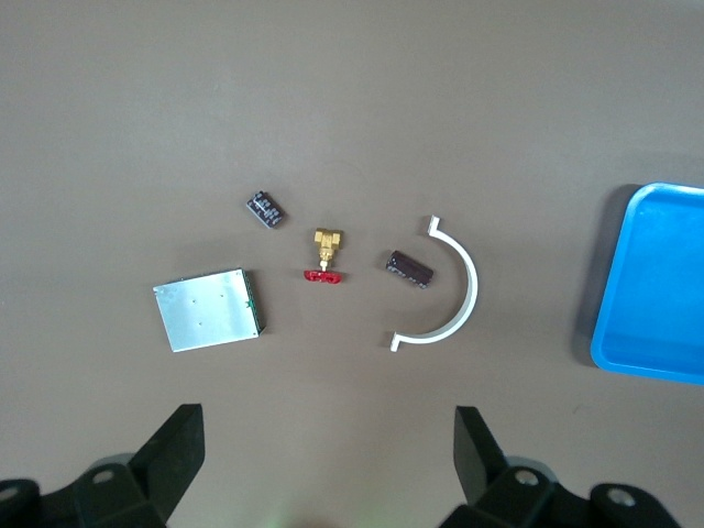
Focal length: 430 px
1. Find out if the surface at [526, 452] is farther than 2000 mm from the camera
Nope
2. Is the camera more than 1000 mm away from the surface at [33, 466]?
Nope
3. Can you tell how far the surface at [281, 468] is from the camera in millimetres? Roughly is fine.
676
